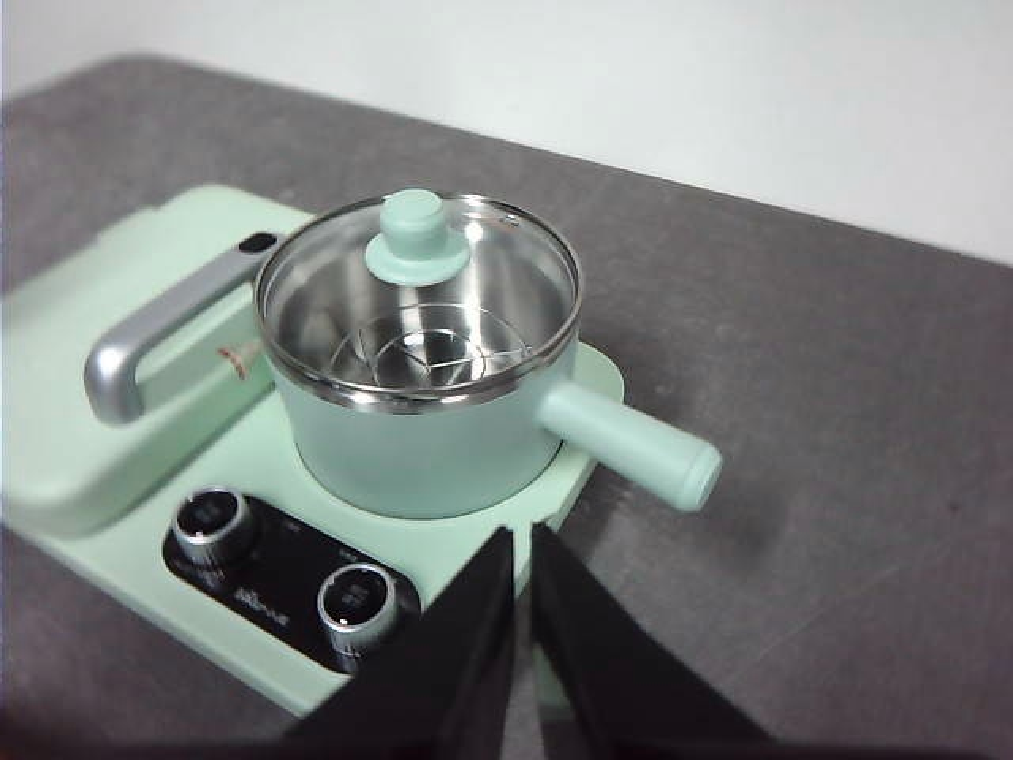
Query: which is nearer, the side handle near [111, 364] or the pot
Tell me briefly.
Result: The side handle is the nearer one.
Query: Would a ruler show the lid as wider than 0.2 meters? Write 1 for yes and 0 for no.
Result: 0
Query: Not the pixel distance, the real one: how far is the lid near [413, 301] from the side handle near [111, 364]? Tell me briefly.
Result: Just about 0.143 meters.
